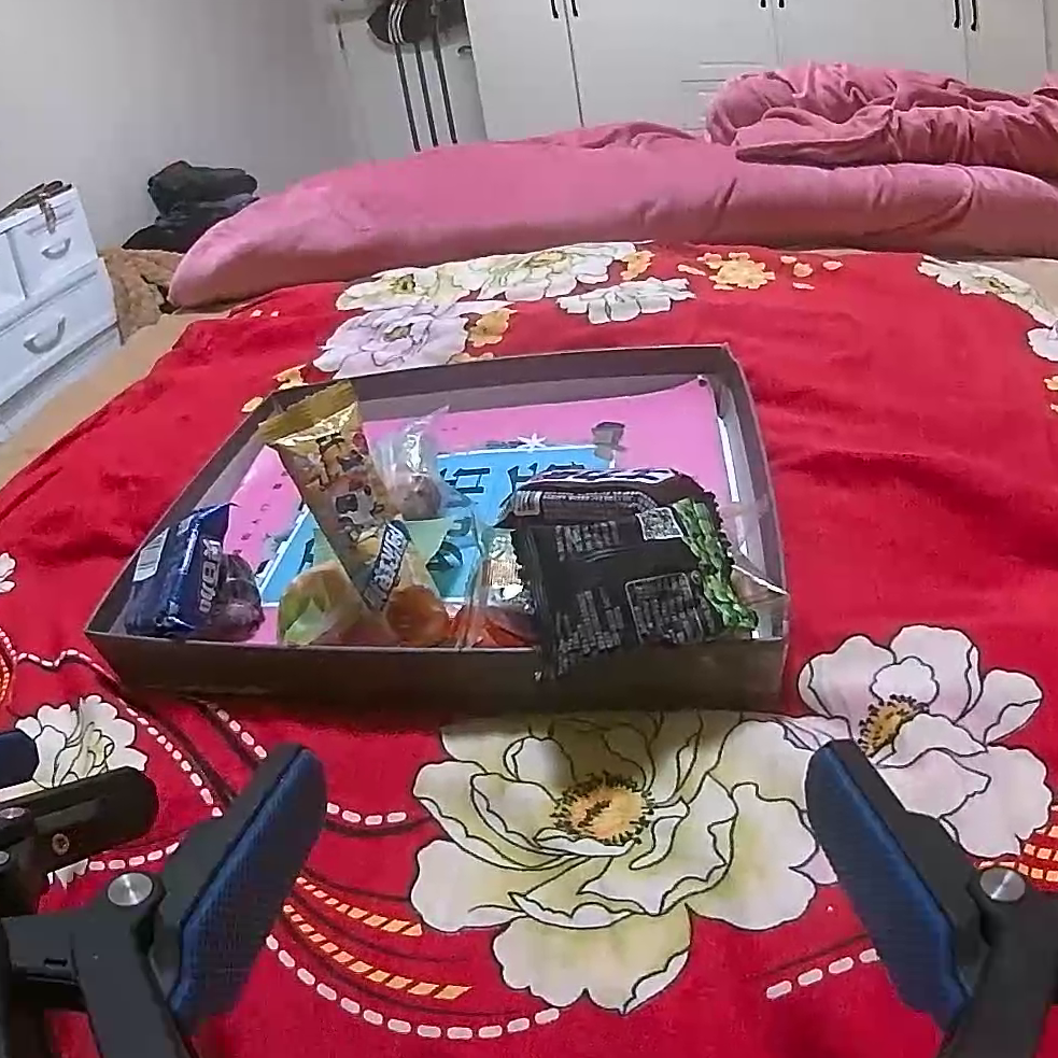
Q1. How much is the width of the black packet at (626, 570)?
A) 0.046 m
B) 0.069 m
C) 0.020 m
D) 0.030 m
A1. B) 0.069 m

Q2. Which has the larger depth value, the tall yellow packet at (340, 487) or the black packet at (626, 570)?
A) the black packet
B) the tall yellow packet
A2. B) the tall yellow packet

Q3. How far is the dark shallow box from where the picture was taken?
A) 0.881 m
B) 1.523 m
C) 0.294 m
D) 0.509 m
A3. C) 0.294 m

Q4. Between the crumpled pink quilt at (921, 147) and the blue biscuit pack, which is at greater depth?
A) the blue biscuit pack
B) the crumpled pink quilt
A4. B) the crumpled pink quilt

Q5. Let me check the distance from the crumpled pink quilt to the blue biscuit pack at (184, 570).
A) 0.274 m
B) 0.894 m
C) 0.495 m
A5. B) 0.894 m

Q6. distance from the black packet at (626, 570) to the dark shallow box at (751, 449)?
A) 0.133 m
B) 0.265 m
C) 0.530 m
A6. A) 0.133 m

